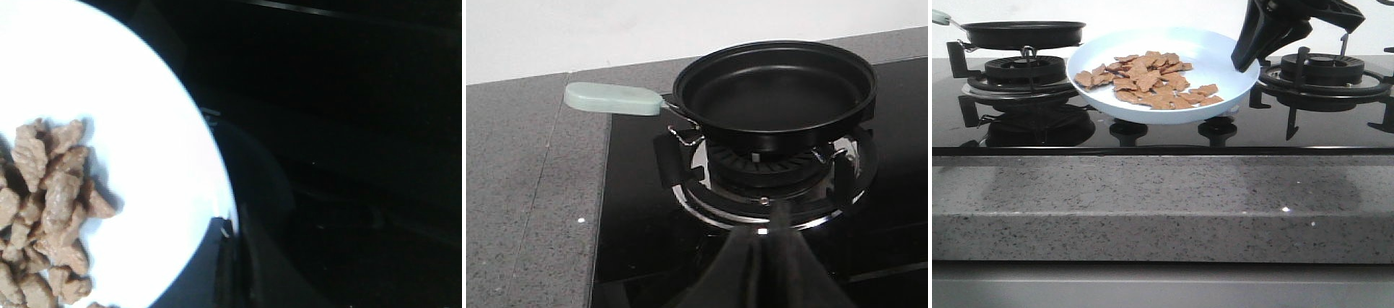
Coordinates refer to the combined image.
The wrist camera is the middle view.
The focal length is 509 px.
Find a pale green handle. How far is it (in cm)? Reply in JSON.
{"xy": [612, 99], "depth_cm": 33.8}
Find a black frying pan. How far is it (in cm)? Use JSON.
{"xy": [775, 98], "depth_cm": 44.7}
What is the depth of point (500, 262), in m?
0.386
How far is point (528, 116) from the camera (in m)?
0.567
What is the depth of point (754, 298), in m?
0.094
